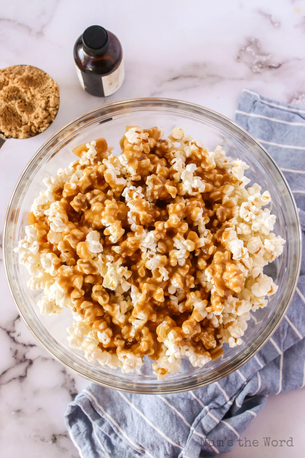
Input: Give me the range from the camera to the bottle label near [113, 80]. Use a full sentence.
Output: The camera sees the bottle label near [113, 80] at a depth of 0.486 meters.
Input: Looking at this photo, what's the depth of the vanilla extract bottle near [99, 61]? Use a full sentence.
Output: The vanilla extract bottle near [99, 61] sits 0.465 meters from the camera.
Input: Which of these two is further from the camera: the black bottle cap, the point at [225, 29]? Use a full sentence.
Output: Comparing the black bottle cap with the point at [225, 29], the object at greater depth is the point at [225, 29].
Input: Which sits closer to the camera, the glass mixing bowl or the point at [103, 178], in this frame? Use a full sentence.
Output: When the glass mixing bowl and the point at [103, 178] are compared by distance to the camera, the closer is the point at [103, 178].
Input: How far back from the lens is the point at [56, 20]? Tell me briefly.
Output: The depth of the point at [56, 20] is 0.527 meters.
Input: Say how far the black bottle cap near [95, 40] is from the vanilla extract bottle near [99, 61]. Use a full sentence.
Output: The direct distance between the black bottle cap near [95, 40] and the vanilla extract bottle near [99, 61] works out to 0.027 meters.
